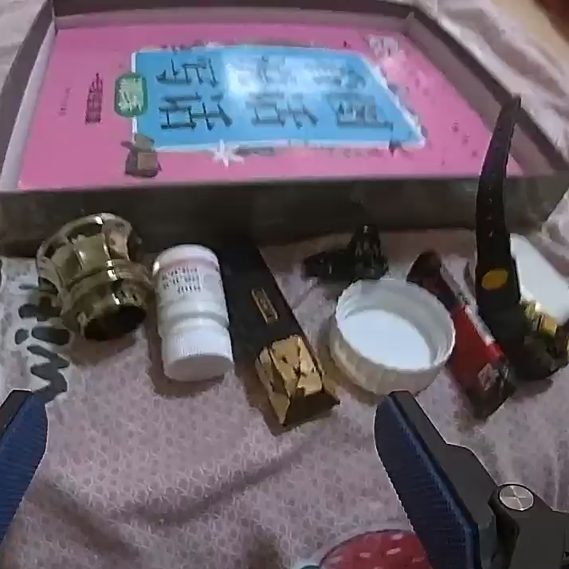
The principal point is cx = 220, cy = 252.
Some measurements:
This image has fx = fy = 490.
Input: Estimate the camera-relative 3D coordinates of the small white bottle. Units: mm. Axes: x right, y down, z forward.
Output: (-7, 24, 168)
